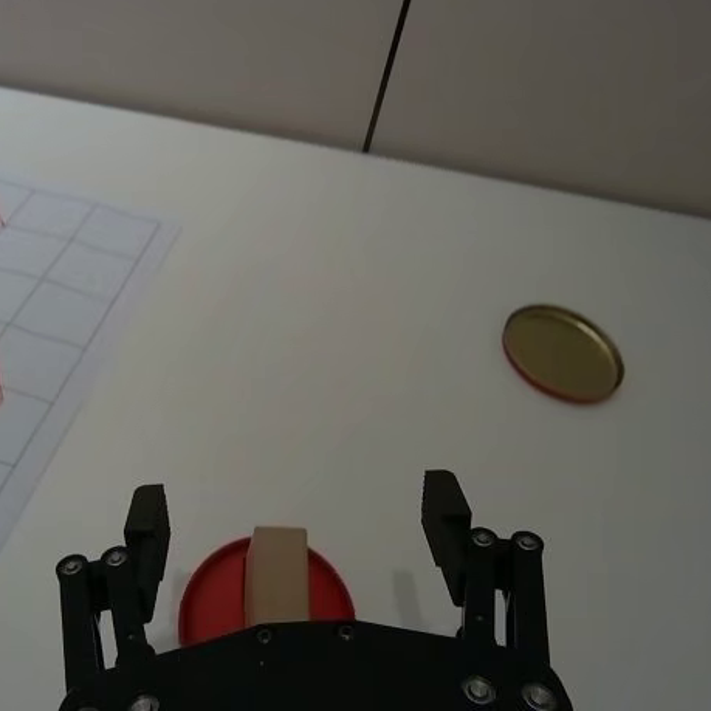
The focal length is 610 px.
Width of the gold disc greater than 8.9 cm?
nope
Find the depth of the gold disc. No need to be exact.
About 33 cm.
